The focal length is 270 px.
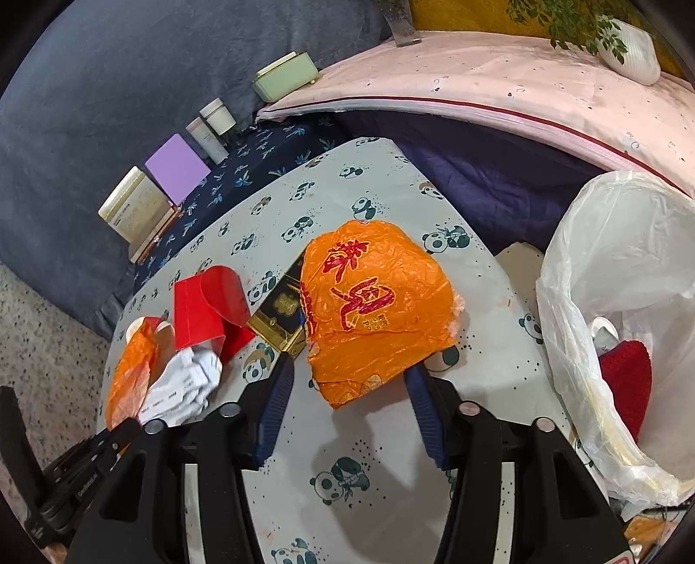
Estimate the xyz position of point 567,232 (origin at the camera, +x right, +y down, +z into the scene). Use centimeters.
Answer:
(13.0, -3.5, 11.9)

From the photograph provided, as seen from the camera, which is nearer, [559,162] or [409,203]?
[409,203]

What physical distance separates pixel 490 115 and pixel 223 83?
870 millimetres

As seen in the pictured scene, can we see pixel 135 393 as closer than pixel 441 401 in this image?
No

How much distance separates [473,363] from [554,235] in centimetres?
9.4

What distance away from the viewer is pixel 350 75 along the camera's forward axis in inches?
20.98

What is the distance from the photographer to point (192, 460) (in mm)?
61

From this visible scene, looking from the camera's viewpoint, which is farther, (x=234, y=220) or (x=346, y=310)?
(x=234, y=220)

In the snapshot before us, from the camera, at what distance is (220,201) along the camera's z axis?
21.56 inches

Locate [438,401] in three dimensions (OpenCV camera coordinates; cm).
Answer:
(3.0, 3.7, 8.2)

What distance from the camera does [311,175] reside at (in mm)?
330

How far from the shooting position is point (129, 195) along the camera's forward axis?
0.62m

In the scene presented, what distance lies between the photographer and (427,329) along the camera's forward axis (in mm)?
122

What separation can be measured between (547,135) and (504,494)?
30.1 centimetres

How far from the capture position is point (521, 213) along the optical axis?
484mm

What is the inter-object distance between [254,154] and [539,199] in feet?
2.30

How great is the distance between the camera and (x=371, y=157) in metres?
0.29
